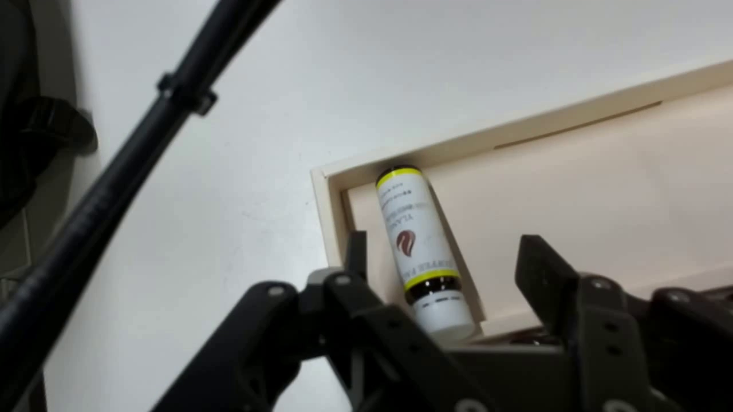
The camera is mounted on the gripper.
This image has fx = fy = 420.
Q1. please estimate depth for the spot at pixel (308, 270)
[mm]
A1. 216 mm

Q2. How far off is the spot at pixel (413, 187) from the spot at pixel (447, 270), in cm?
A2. 4.2 cm

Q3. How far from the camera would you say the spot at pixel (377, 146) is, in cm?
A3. 22.5 cm

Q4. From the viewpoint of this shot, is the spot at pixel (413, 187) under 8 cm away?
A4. nope

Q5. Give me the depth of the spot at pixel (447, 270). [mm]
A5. 163 mm

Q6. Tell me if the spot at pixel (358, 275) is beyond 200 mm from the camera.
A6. nope

